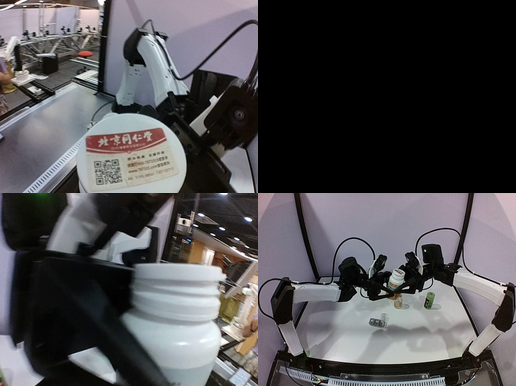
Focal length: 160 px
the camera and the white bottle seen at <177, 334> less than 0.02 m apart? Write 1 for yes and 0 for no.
0

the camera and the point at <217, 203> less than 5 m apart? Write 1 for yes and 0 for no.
1

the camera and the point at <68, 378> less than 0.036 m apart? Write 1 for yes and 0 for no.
0

